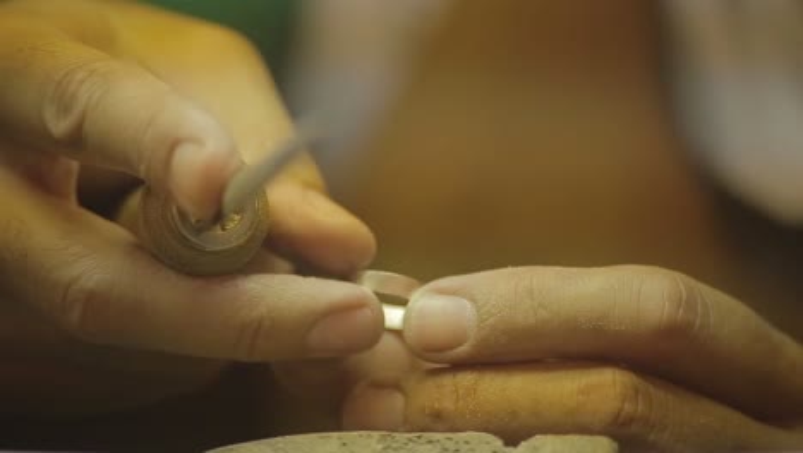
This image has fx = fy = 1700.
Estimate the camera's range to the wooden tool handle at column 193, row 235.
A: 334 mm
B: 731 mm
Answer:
A: 334 mm
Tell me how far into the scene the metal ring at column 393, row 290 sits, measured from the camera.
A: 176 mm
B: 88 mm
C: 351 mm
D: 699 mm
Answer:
C: 351 mm
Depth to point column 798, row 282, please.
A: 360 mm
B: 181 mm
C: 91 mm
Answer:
A: 360 mm
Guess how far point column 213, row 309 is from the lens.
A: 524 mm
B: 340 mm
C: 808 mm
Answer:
B: 340 mm
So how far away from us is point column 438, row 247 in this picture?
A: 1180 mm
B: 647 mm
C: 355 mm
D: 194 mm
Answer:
C: 355 mm
